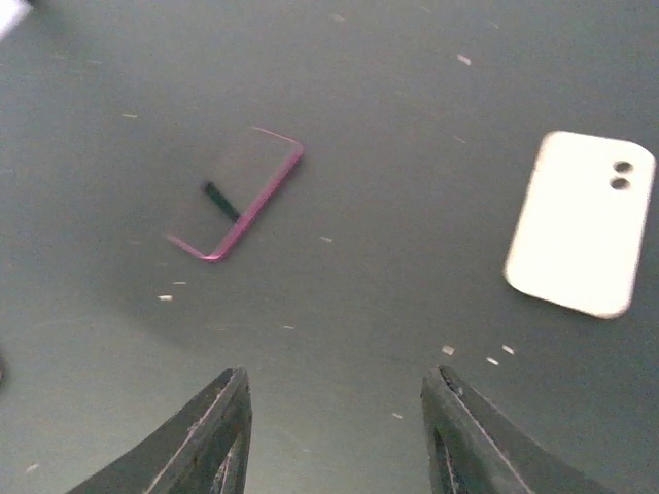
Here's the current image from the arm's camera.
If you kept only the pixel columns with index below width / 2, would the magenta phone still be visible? yes
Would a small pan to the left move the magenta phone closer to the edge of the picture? no
